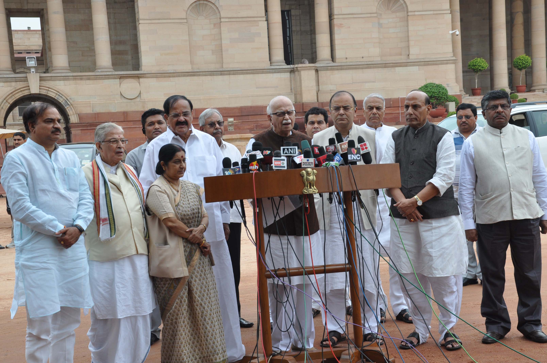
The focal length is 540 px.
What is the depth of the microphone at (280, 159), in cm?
383.8
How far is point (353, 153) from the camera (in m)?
3.877
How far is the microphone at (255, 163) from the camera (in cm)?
386.7
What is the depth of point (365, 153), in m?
4.023
